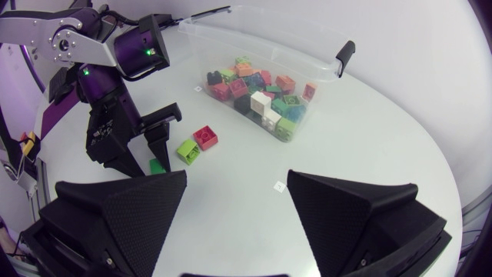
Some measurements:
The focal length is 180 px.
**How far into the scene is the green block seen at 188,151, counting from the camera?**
0.270 m.

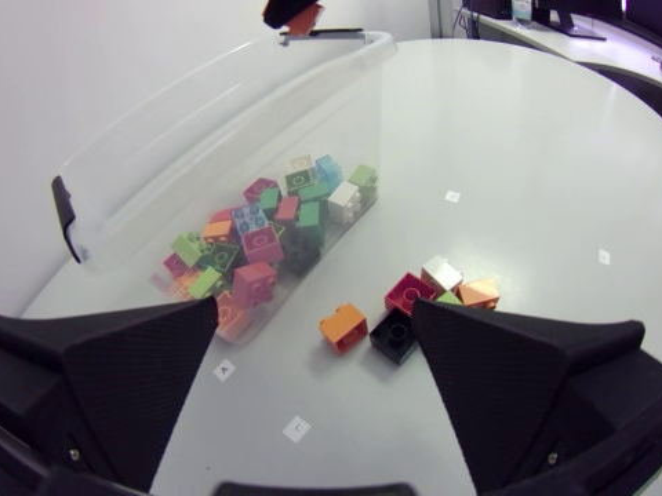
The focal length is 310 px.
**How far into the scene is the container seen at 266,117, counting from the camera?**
0.163 m.

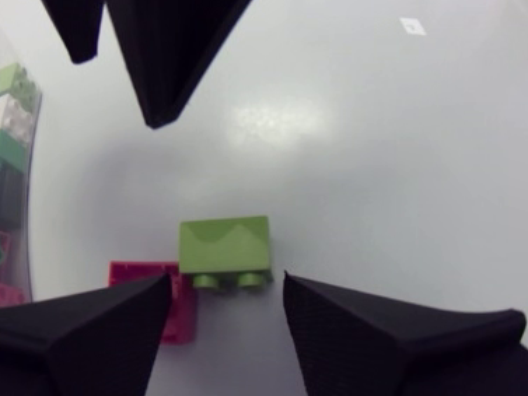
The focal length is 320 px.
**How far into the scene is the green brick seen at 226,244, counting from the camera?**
0.108 m.

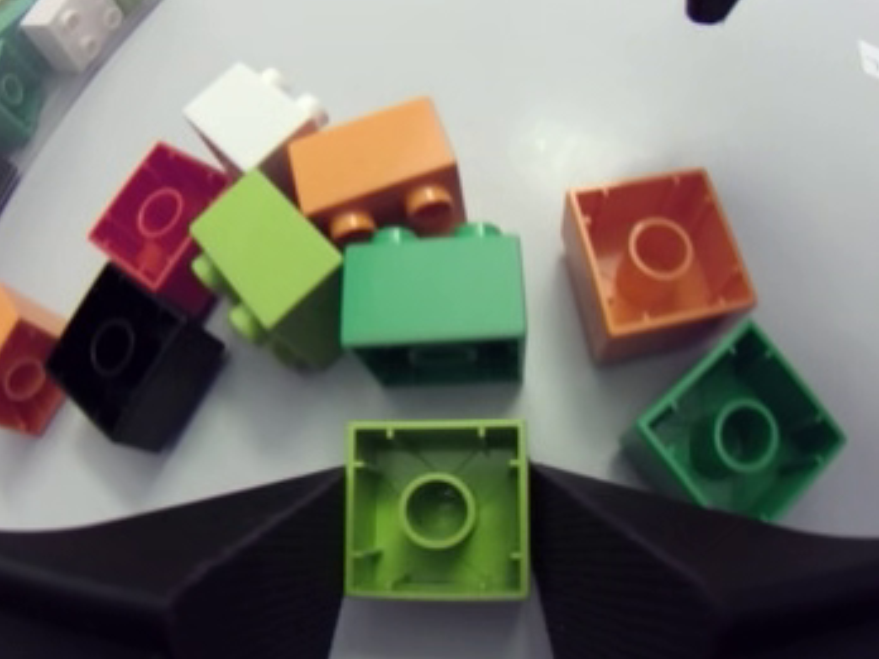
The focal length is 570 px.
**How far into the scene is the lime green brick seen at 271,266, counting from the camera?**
0.104 m.

